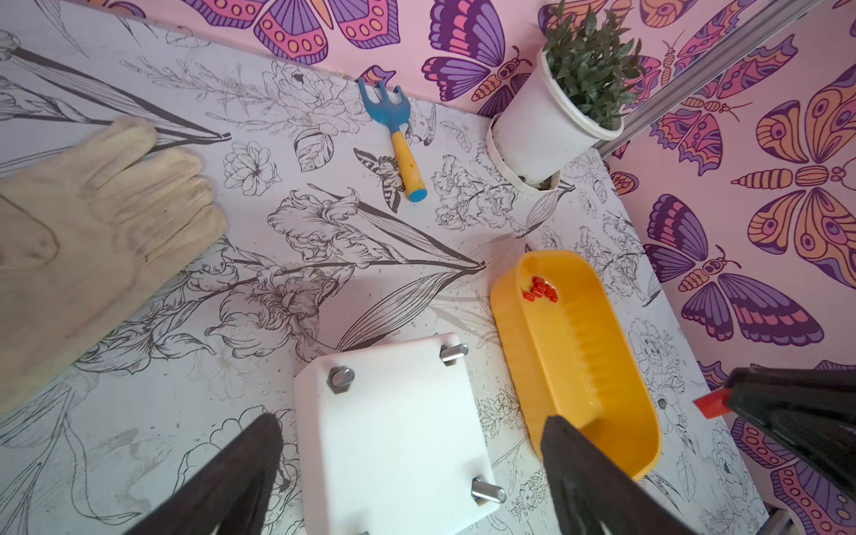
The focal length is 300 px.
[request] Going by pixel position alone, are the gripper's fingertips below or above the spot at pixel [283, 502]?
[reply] above
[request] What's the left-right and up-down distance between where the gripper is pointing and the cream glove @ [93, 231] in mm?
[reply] 251 mm to the left / 3 mm up
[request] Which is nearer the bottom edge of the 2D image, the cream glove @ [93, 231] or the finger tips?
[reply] the finger tips
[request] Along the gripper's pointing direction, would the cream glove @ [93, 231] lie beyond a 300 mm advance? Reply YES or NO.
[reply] NO
